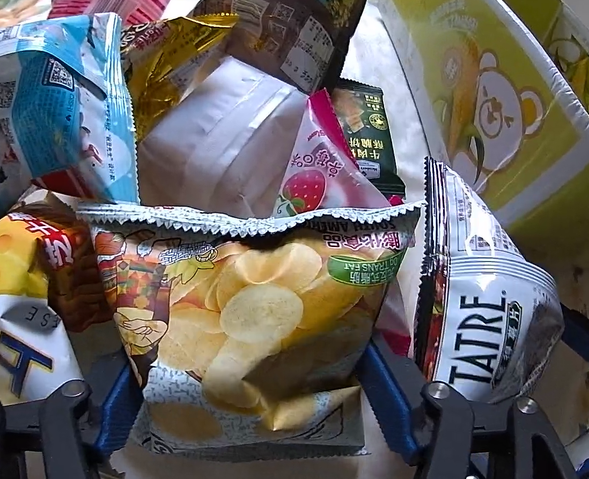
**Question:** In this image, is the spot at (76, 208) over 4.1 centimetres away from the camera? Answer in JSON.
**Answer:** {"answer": true}

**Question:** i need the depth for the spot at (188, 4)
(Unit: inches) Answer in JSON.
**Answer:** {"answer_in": 10.1}

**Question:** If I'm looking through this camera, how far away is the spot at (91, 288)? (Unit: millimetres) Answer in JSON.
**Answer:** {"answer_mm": 99}

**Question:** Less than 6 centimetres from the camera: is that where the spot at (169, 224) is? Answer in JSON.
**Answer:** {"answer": false}

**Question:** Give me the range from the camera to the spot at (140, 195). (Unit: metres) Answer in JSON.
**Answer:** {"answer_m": 0.168}

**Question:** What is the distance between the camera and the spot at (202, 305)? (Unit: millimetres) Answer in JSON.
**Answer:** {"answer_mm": 83}

